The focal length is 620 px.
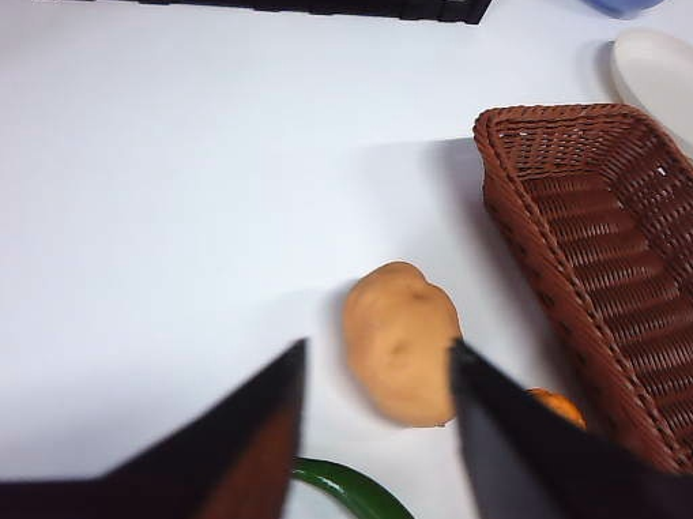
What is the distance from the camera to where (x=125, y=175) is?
39.5 cm

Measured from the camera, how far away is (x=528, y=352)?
1.347 feet

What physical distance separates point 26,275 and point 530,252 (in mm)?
293

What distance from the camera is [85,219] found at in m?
0.37

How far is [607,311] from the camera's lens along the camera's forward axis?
430 millimetres

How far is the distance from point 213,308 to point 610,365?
224mm

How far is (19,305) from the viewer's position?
333 millimetres

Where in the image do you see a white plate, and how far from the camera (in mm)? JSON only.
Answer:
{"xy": [690, 94], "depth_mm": 671}

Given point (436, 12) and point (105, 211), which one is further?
point (436, 12)

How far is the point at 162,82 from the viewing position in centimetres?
44.7

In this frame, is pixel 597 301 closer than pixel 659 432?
No

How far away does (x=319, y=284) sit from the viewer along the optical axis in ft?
1.30

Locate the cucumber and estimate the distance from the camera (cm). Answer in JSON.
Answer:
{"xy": [369, 506], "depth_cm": 31.3}

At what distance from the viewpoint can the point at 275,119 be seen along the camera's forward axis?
462 millimetres

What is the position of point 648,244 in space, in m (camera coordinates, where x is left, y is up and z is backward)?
(-0.232, 0.011, -0.465)

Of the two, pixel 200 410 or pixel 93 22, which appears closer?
pixel 200 410

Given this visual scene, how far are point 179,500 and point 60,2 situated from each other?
0.48 meters

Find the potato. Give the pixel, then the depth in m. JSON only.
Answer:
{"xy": [399, 339], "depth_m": 0.316}

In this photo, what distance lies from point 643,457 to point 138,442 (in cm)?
26.0

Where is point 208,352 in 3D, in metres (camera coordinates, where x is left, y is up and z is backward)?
(0.076, -0.051, -0.350)
